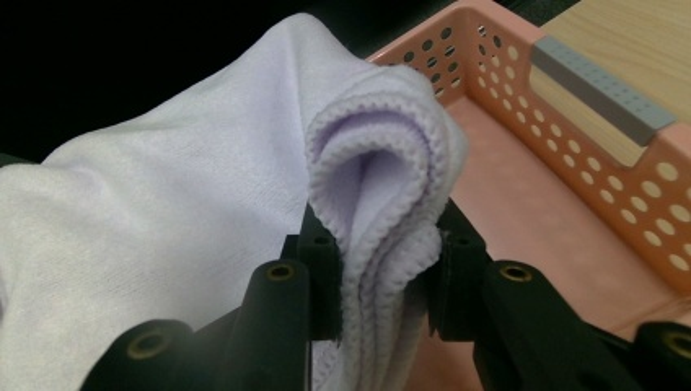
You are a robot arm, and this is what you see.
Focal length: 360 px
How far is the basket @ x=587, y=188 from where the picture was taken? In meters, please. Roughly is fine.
0.22 m
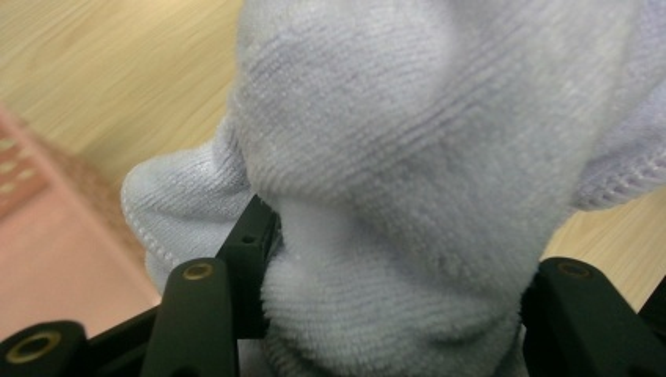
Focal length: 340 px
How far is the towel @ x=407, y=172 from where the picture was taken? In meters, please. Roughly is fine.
0.06 m
